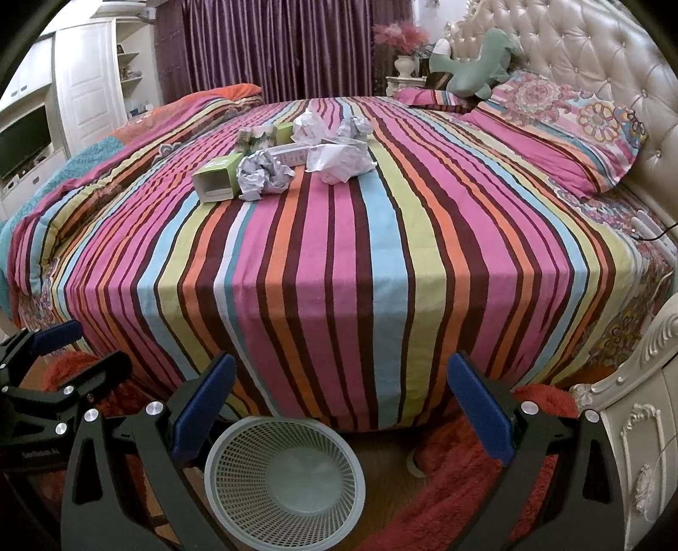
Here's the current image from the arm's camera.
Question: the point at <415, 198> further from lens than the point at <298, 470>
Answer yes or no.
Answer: No.

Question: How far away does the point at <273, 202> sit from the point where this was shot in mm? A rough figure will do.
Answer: 313 mm.

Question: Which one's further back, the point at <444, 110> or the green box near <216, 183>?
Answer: The point at <444, 110>.

